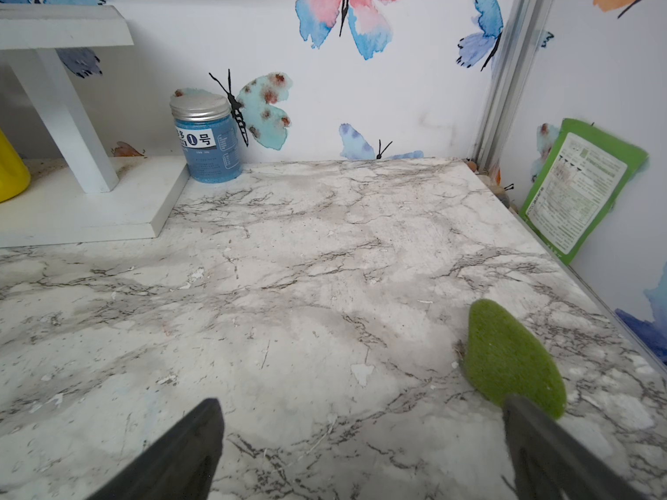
<question>Hey, how wide's the green felt stone in centimeters?</question>
<answer>4.7cm</answer>
<question>What's the straight distance from the green felt stone located at x=510, y=365 over to the blue jar located at x=204, y=123 in centimeters?</question>
<answer>36.4cm</answer>
<question>I'm trying to figure out if the green felt stone or the blue jar is closer to the camera. Which?</question>
<answer>the green felt stone</answer>
